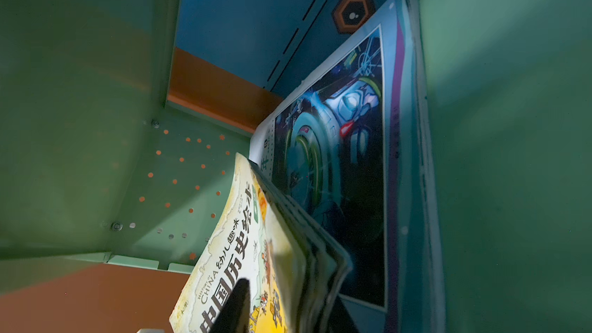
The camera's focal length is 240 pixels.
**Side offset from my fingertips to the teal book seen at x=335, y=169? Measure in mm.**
right by 40 millimeters

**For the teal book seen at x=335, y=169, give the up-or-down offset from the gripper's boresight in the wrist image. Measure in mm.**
up by 4 millimeters

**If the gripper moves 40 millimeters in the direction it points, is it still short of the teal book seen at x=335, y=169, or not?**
yes

